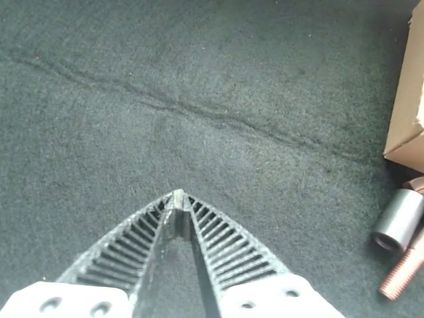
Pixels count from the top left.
How far does the camera sit from the grey sleeve at (397, 221)? (in millimeters) Reply in plain English. -> Seen from the camera, the grey sleeve at (397, 221) lies at a depth of 170 millimetres.
What distance separates pixel (192, 23) from the camera? (in millimeters) Reply in plain English. -> Measured from the camera, pixel (192, 23) is 258 millimetres away.
Between pixel (242, 78) and pixel (383, 234), which is further from where the shot was taken? Reply in plain English. -> Between pixel (383, 234) and pixel (242, 78), the more distant from the lens is pixel (242, 78).
What's the camera's distance to pixel (381, 204)? (in millimeters) Reply in plain English. -> Pixel (381, 204) appears at a camera distance of 192 millimetres.
Can you measure pixel (383, 234) to the grey sleeve at (397, 221)? (in millimeters) Reply in plain English. -> Measured point to point, pixel (383, 234) and the grey sleeve at (397, 221) are 11 millimetres apart.
Pixel (13, 236) is less than 80 millimetres from camera, true? (Y/N) -> N
